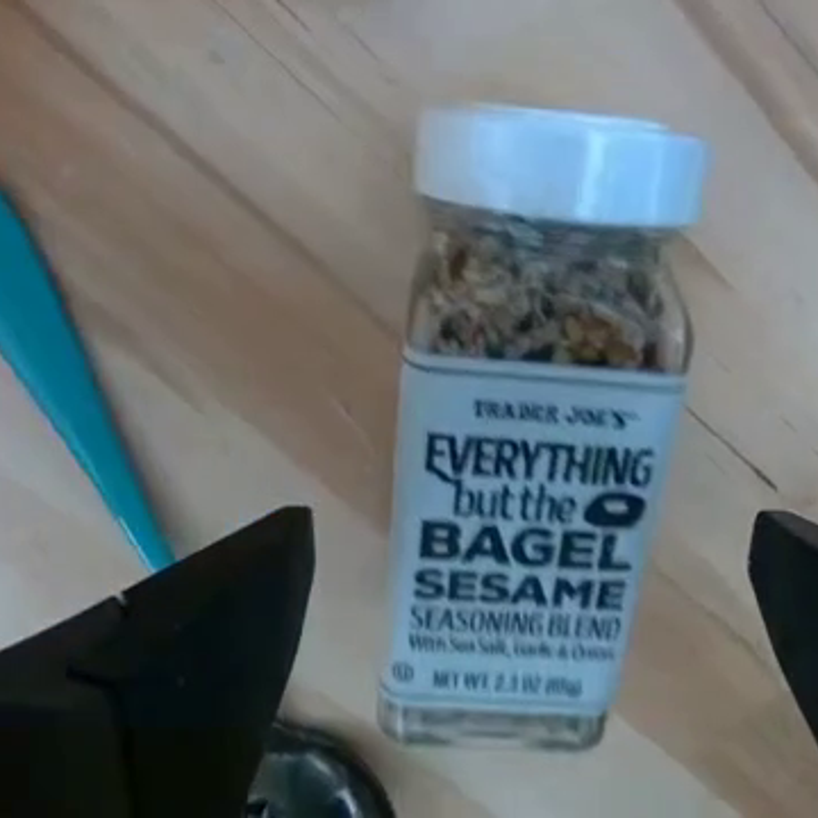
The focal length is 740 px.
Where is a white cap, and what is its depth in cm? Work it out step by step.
Pixel: (560, 157)
Edges: (414, 148), (703, 182)
Span in pixels = √((703 − 414)² + (182 − 148)²) = 291 px
Real span ≈ 4.2 cm
Distance = focal length × real span ÷ span in pixels = 740 × 4.2 ÷ 291 = 10.7 cm
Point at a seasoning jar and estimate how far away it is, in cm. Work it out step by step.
Pixel: (532, 444)
Edges: (399, 421), (675, 440)
Span in pixels = √((675 − 399)² + (440 − 421)²) = 277 px
Real span ≈ 4.2 cm
Distance = focal length × real span ÷ span in pixels = 740 × 4.2 ÷ 277 = 11.2 cm
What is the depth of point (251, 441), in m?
0.157
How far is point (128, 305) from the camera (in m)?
0.145
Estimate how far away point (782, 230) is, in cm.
14.4
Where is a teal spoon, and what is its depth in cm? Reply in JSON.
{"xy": [37, 362], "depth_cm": 14.5}
